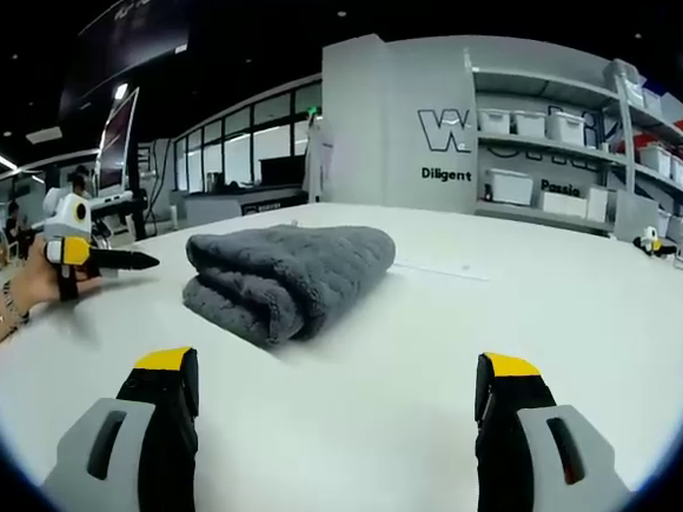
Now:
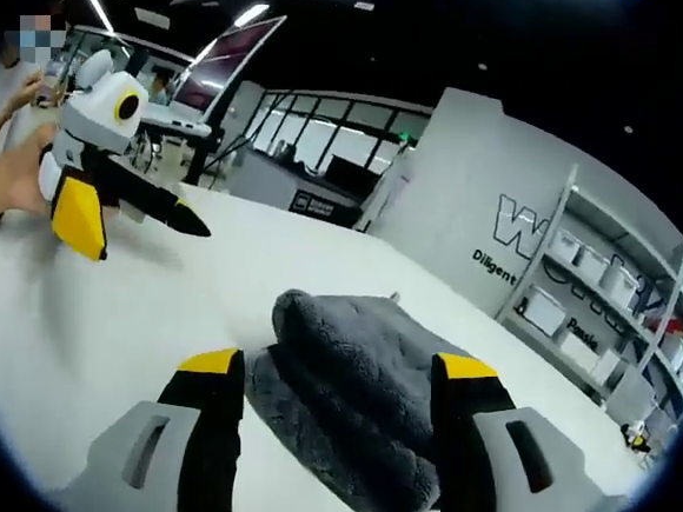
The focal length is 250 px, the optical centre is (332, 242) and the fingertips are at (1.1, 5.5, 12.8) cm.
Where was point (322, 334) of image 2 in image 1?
[213, 250]
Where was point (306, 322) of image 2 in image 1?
[202, 247]
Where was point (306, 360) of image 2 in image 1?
[214, 266]
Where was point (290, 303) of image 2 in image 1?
[190, 243]
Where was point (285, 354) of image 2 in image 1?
[202, 271]
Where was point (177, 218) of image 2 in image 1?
[137, 262]
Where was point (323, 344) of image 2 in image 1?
[212, 251]
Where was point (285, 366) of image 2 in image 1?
[204, 278]
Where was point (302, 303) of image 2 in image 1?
[198, 240]
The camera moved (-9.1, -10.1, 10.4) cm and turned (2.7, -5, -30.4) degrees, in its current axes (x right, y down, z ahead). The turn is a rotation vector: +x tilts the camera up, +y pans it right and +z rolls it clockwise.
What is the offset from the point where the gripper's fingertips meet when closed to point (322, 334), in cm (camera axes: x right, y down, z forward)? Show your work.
Same point in image 1: (213, 250)
Lens distortion: too large to triangulate
Estimated depth: about 14.6 cm
Right of the camera: about -0.6 cm
Down from the camera: about 5.7 cm
From the fingertips = (right, down, depth) - fingertips = (-0.6, 5.7, 14.6) - (1.1, 5.5, 12.8) = (-1.7, 0.2, 1.8) cm
If I closed now, would that point be between the fingertips? no
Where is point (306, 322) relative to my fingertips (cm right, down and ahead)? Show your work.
Same point in image 1: (202, 247)
Lens distortion: too large to triangulate
Estimated depth: about 15.3 cm
Right of the camera: about -1.6 cm
Down from the camera: about 5.1 cm
From the fingertips = (right, down, depth) - fingertips = (-1.6, 5.1, 15.3) - (1.1, 5.5, 12.8) = (-2.7, -0.4, 2.5) cm
If I closed now, would that point be between the fingertips? no
